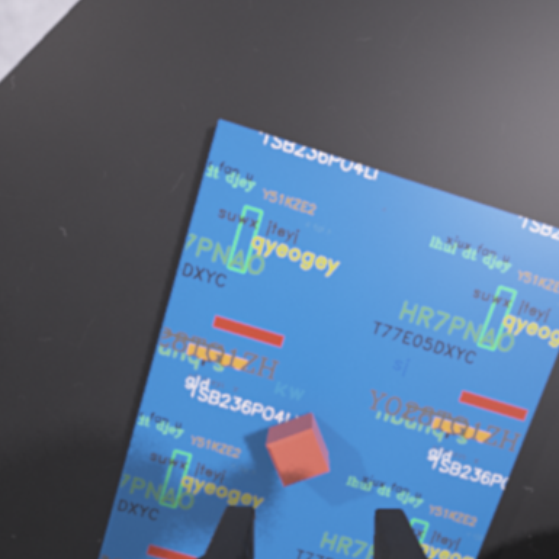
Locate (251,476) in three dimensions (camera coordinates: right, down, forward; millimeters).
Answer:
(-12, 90, 234)

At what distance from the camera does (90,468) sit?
25.1 cm

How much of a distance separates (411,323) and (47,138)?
17.5 centimetres

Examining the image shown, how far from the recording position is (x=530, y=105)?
0.219 metres

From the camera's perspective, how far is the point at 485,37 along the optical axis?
0.711 feet

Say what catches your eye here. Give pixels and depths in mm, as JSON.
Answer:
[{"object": "book", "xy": [350, 343], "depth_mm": 224}, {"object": "block", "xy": [298, 450], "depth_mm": 210}]

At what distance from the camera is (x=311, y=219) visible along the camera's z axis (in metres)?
0.219

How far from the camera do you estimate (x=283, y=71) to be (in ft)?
0.734

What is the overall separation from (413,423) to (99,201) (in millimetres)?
169

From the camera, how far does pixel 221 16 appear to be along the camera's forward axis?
8.77 inches

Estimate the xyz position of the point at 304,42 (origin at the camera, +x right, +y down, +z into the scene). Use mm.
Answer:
(11, -99, 222)

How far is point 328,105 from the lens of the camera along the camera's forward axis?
8.83 inches

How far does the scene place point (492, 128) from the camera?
8.70 inches

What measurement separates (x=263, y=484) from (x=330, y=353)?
0.068 metres

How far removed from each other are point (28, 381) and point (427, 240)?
0.628 feet
